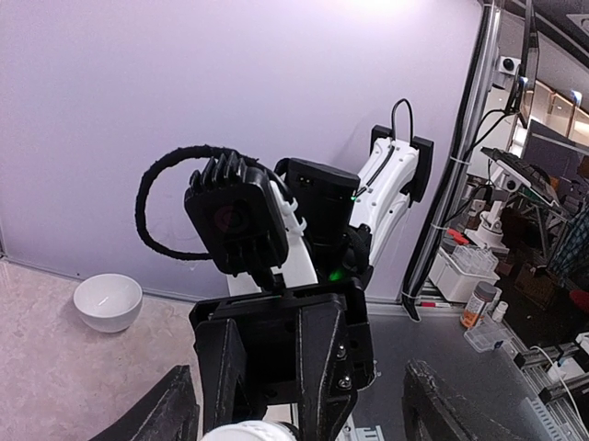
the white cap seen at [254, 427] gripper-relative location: Left by 1.4 cm; down by 0.8 cm; back by 1.3 cm.
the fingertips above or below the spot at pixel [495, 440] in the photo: Above.
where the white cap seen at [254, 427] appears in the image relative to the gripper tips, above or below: Below.
